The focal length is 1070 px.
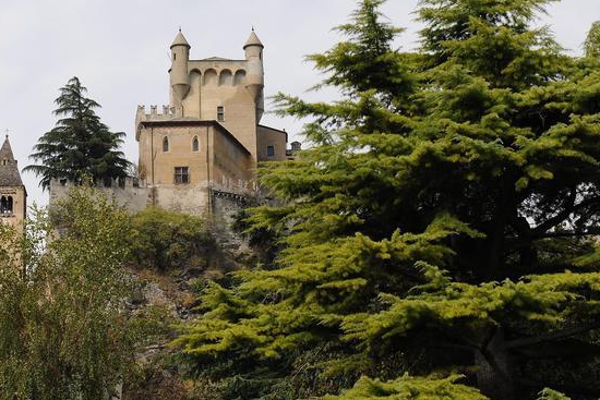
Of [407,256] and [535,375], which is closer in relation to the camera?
[407,256]

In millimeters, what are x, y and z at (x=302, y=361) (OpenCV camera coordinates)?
(54, 3031, 19996)

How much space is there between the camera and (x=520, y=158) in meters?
14.9

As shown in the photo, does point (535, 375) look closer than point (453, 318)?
No

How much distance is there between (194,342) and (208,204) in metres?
51.7

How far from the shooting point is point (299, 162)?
1687 centimetres

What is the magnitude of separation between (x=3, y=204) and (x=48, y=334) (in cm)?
5028

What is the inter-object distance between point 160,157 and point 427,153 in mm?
58770

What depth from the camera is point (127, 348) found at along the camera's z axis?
25.8m

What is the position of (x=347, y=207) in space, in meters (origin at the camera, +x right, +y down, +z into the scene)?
(0.73, 0.12, 16.70)

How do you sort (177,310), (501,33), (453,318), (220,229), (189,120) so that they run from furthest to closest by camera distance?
(189,120) > (220,229) > (177,310) > (501,33) > (453,318)

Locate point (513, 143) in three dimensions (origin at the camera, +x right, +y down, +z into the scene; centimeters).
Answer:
(301, -79, 1558)

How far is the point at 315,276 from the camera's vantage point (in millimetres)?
14840

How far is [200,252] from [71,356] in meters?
33.1

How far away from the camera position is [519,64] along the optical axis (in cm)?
1676

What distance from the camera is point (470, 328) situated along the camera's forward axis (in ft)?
47.9

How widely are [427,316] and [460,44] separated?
209 inches

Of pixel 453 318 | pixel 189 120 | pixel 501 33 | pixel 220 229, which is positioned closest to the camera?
pixel 453 318

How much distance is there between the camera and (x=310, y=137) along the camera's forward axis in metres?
17.1

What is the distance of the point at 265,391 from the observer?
23.9 metres

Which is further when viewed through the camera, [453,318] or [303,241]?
[303,241]

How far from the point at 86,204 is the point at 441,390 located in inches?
643

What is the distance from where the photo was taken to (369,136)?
15653 mm
